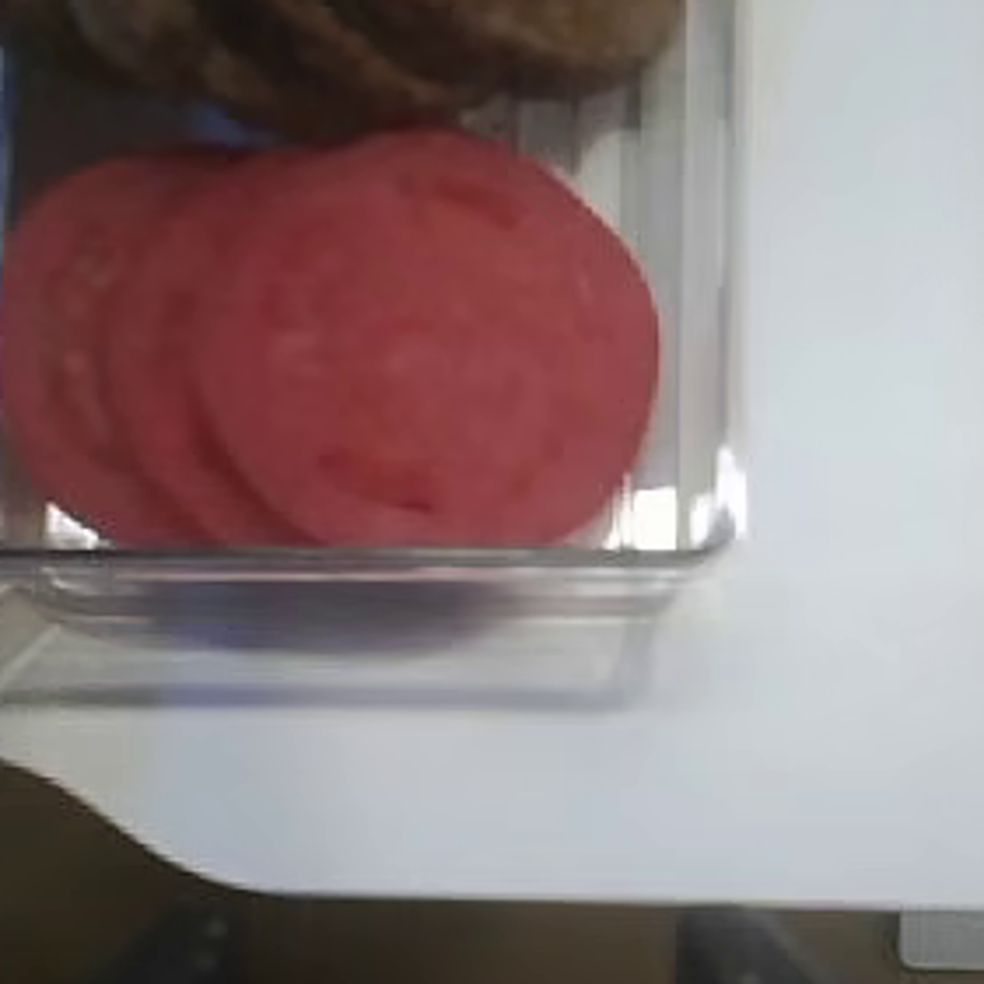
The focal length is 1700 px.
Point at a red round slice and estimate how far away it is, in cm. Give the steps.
Pixel: (432, 334)
Edge pixels: (197, 337), (660, 337)
Apparent size = 660 − 197 = 463 px
Physical size ≈ 8.4 cm
Distance from the camera = focal length × physical size ÷ apparent size = 1700 × 8.4 ÷ 463 = 30.8 cm
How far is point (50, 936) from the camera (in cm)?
114.1
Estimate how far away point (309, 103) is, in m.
0.29
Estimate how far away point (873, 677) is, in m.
0.30
